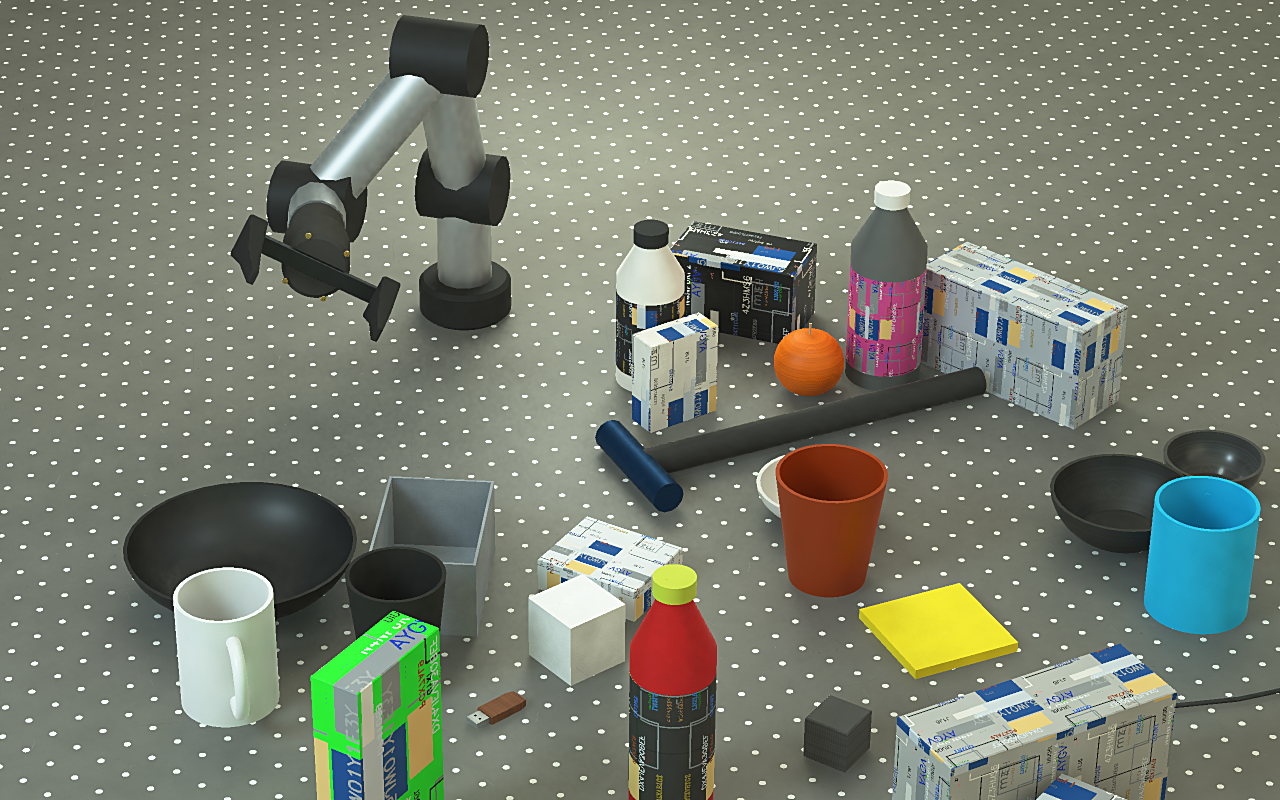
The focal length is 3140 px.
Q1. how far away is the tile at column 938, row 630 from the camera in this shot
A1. 2.39 m

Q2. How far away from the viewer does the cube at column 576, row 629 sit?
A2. 2.31 m

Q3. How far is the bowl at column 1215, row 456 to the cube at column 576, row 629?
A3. 0.61 m

